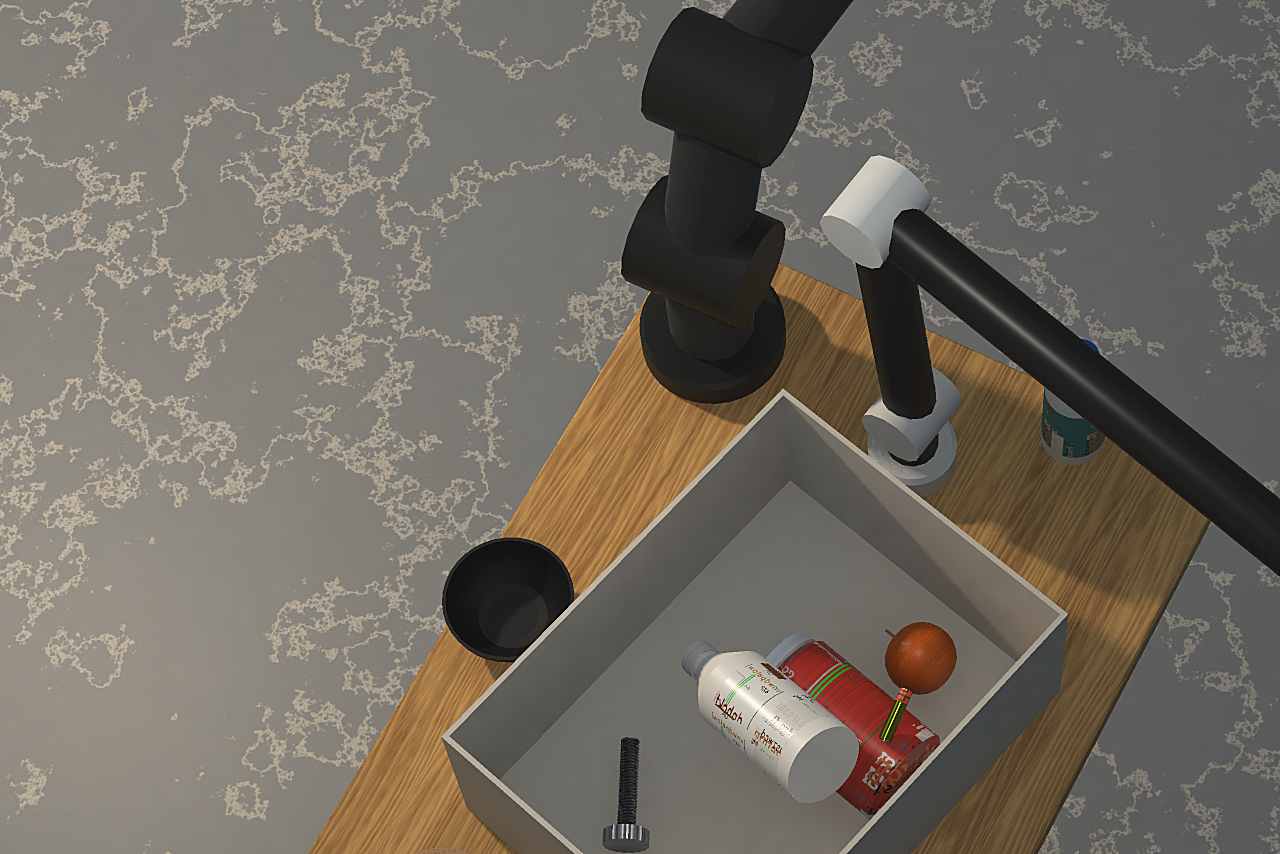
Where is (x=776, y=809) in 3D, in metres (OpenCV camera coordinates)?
(0.112, 0.313, 2.805)

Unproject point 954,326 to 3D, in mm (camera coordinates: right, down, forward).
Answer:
(347, -111, 3781)

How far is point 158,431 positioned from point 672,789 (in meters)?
1.164

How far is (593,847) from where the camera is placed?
2803 millimetres

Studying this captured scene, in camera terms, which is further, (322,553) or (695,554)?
(322,553)

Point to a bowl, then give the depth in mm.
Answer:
(505, 597), 2902 mm

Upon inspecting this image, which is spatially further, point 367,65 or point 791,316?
point 367,65

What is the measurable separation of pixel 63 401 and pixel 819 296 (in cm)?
114.5

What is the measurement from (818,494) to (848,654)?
142 millimetres

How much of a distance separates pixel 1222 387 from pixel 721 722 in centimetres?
120.0

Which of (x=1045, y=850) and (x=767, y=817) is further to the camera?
(x=1045, y=850)

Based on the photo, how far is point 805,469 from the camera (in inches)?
113.33

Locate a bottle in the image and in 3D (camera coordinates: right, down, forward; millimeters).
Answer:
(772, 721), at (103, 229, 2664)

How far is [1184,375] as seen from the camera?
12.254 feet

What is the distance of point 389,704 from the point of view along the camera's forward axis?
3638mm

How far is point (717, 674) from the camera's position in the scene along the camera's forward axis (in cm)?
271.5

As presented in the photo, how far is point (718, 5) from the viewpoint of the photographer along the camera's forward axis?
156.72 inches

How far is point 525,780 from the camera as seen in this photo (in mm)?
2832

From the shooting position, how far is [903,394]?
109.34 inches
